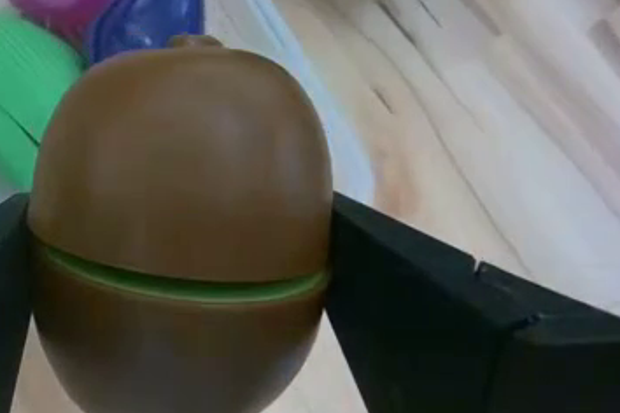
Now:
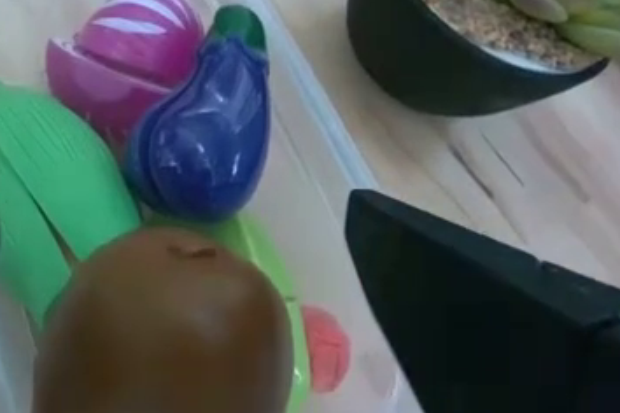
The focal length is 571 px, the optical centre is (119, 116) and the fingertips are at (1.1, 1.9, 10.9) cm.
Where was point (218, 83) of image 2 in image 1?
out of view
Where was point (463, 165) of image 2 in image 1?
[388, 15]
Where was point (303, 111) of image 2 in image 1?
out of view
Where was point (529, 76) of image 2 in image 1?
out of view
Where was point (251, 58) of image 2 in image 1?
out of view
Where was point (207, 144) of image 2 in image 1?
[152, 34]
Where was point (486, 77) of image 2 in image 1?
out of view
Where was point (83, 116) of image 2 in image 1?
[42, 24]
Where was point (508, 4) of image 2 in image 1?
out of view
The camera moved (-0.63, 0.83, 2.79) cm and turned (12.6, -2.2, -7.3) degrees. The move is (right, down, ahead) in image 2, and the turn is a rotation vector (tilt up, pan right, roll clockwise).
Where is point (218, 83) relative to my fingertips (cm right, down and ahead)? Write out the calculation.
In image 1: out of view, so can't triangulate
Estimated depth ≈ 15.0 cm
Right of the camera = (x - centre x) · depth / focal length = (218 - 119) · 15.0 / 571 = 2.6 cm
Down from the camera = (y - centre y) · depth / focal length = (83 - 116) · 15.0 / 571 = -0.9 cm
From the fingertips = (right, down, depth) - fingertips = (2.6, -0.9, 15.0) - (1.1, 1.9, 10.9) = (1.5, -2.8, 4.1) cm
Between the fingers? no
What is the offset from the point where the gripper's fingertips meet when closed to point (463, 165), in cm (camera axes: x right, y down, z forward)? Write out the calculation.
In image 1: (388, 15)
Lens distortion: small
Without the rotation = (388, 15) rotated by (-12.6, 2.2, 7.3) degrees = (416, 177)
Disparity in x = 416 - 463 = -47 px
Pixels from centre = 416 - 119 = 297 px
Depth = (focal length · move right - pixels from centre · move ahead) / disparity = (571 · (-0.63) - 297 · 2.79) / (-47) = (-359.73 - 828.63) / (-47) = -1188.36 / (-47) = 25.3 cm
Right of the camera ≈ 15.4 cm
Down from the camera ≈ 2.2 cm
From the fingertips = (right, down, depth) - fingertips = (15.4, 2.2, 25.3) - (1.1, 1.9, 10.9) = (14.3, 0.3, 14.4) cm
Between the fingers? no
